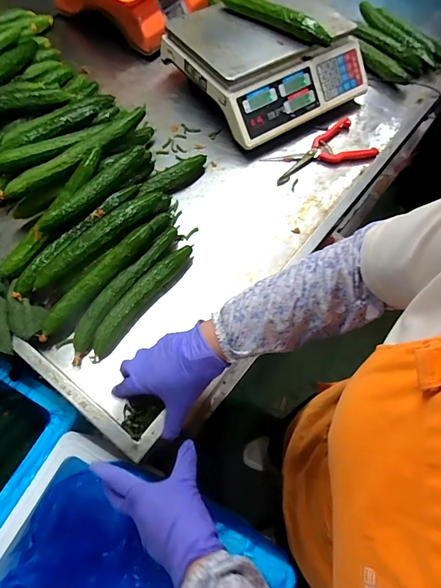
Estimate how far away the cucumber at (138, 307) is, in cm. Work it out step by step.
Edges: (189, 246), (91, 352)
Actual size parallel to the image plane ≈ 22.4 cm
Size in the image = √((189 − 91)² + (352 − 246)²) = 144 px
Focal length ≈ 370 px
Depth = focal length × actual size / size in the image = 370 × 22.4 / 144 = 57.6 cm
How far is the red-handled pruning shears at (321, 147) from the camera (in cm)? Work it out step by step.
Edges: (265, 161), (348, 116)
Actual size parallel to the image plane ≈ 18.6 cm
Size in the image = √((348 − 265)² + (161 − 116)²) = 94 px
Depth = focal length × actual size / size in the image = 370 × 18.6 / 94 = 73.2 cm
